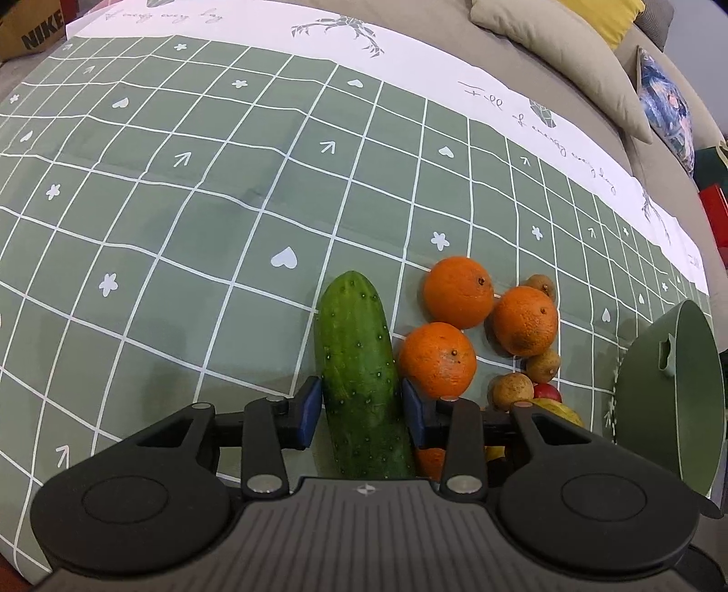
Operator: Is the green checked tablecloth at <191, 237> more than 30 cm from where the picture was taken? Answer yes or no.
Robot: no
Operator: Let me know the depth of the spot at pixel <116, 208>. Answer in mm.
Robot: 169 mm
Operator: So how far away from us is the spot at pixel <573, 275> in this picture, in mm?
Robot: 272 mm
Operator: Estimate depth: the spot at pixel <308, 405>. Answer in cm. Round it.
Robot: 11 cm
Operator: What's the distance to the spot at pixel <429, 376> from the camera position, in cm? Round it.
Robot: 16 cm
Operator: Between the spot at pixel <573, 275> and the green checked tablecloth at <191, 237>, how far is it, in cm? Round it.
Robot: 31 cm
